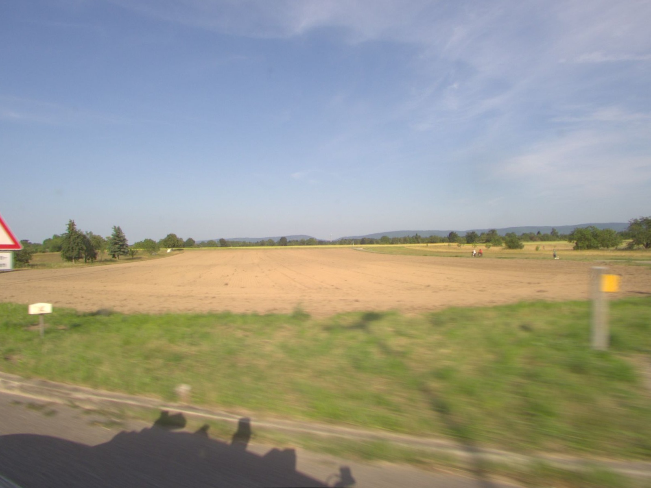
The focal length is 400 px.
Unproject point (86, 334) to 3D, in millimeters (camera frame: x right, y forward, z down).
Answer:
(-3926, 6357, 1432)

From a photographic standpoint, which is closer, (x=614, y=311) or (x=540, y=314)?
(x=540, y=314)

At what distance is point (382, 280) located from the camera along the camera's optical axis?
26.1m

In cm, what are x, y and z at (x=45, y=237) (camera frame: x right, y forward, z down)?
(-501, 690, -11)

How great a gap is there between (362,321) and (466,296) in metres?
9.55

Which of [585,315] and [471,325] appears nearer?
[471,325]

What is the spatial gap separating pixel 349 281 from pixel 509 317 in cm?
1868

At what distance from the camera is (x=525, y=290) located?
733 inches

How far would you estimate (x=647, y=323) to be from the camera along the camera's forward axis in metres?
6.94

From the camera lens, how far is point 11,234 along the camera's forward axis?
6.69 metres

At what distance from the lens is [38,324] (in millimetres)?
7533

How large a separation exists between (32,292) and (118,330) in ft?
57.7

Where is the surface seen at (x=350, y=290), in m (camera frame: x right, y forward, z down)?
(1.18, 19.50, 2.19)

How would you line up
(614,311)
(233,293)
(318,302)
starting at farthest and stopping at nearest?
(233,293) > (318,302) > (614,311)

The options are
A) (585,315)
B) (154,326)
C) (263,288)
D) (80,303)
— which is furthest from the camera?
(263,288)

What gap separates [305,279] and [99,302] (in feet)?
45.8

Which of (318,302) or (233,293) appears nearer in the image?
(318,302)

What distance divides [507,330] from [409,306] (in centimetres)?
612

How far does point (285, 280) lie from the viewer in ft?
89.8

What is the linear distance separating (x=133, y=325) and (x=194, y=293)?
1212 centimetres

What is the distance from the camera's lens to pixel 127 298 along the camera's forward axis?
16.4m

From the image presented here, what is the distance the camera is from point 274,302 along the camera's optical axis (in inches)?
537

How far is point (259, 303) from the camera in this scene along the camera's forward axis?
13.8 metres
